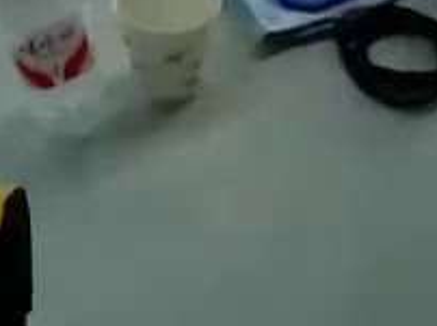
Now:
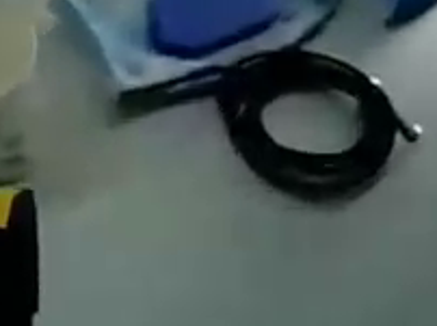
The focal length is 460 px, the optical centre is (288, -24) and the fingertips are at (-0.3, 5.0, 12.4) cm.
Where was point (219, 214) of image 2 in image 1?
[341, 120]
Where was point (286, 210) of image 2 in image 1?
[386, 120]
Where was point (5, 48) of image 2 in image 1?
out of view
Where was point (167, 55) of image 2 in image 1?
[293, 9]
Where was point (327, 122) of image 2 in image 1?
[415, 54]
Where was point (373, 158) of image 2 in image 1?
out of view
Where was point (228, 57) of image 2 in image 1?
[338, 11]
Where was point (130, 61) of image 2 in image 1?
[268, 13]
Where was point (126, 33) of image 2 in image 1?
out of view
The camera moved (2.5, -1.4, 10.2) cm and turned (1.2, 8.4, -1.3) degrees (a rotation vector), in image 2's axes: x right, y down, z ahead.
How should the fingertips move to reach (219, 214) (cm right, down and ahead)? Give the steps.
Same point in image 1: (341, 120)
Lens distortion: too large to triangulate
Depth ≈ 21.8 cm
Right of the camera ≈ -3.7 cm
Down from the camera ≈ 12.6 cm
From the fingertips = (right, down, depth) - fingertips = (-3.7, 12.6, 21.8) - (-0.3, 5.0, 12.4) = (-3.4, 7.6, 9.4) cm
Between the fingers? no
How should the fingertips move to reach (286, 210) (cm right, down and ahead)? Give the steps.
Same point in image 1: (386, 120)
Lens distortion: too large to triangulate
Depth ≈ 22.6 cm
Right of the camera ≈ -0.1 cm
Down from the camera ≈ 12.7 cm
From the fingertips = (right, down, depth) - fingertips = (-0.1, 12.7, 22.6) - (-0.3, 5.0, 12.4) = (0.2, 7.7, 10.2) cm
Between the fingers? no
